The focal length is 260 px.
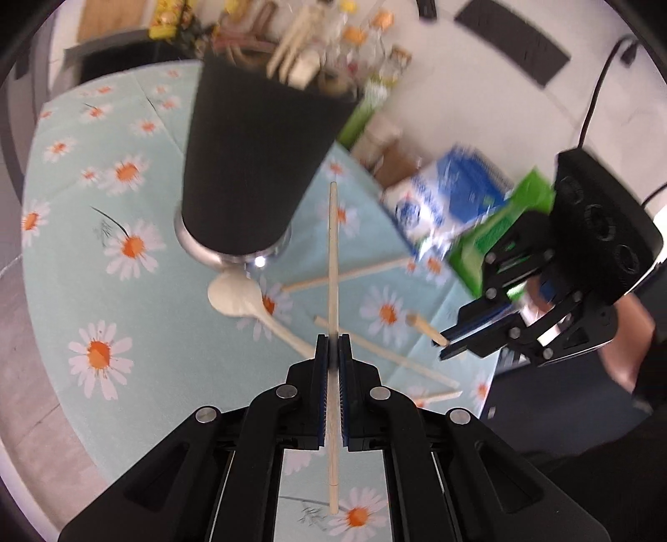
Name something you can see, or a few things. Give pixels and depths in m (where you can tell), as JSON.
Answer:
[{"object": "wooden chopstick", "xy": [332, 250], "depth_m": 0.154}, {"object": "black utensil cup", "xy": [254, 167], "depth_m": 0.135}, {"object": "green packet", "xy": [500, 225], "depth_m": 0.311}, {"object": "white spoon", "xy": [250, 302], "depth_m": 0.193}, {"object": "daisy tablecloth", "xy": [84, 250]}]

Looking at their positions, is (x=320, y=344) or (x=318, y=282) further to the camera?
(x=318, y=282)

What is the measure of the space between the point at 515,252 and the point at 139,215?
0.322m

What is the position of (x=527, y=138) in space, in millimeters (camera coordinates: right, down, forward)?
(280, -203, 253)

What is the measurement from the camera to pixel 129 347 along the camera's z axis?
0.459ft

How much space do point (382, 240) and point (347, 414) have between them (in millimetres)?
272

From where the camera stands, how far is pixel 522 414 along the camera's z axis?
81.7 cm

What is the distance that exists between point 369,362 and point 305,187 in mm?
164

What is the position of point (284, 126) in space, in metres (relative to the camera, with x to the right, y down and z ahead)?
(-0.026, -0.079, 0.114)

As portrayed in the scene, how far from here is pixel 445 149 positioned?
1.139ft

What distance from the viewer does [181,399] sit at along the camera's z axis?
0.471ft

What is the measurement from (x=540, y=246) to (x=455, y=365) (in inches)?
7.47

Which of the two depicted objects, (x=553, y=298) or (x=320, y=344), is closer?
(x=320, y=344)

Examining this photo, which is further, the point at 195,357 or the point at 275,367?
the point at 275,367

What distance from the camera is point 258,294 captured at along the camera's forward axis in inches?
7.84

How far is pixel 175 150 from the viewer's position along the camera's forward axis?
0.240m

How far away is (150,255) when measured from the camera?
7.03 inches

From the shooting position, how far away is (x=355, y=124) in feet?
1.174
